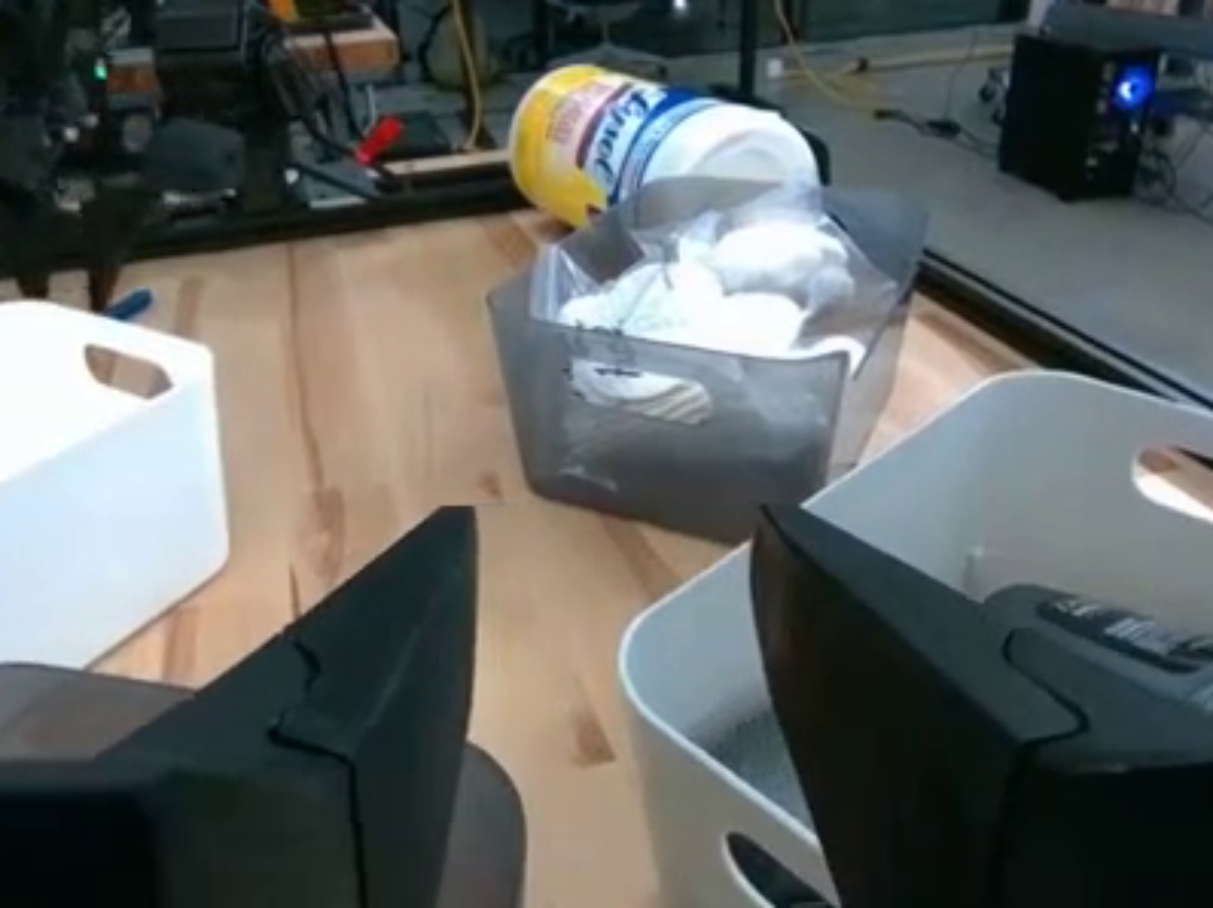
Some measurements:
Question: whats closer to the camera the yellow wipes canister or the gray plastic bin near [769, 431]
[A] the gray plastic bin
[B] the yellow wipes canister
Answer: [A]

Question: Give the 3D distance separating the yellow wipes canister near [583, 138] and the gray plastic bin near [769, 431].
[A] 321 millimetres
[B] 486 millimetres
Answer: [A]

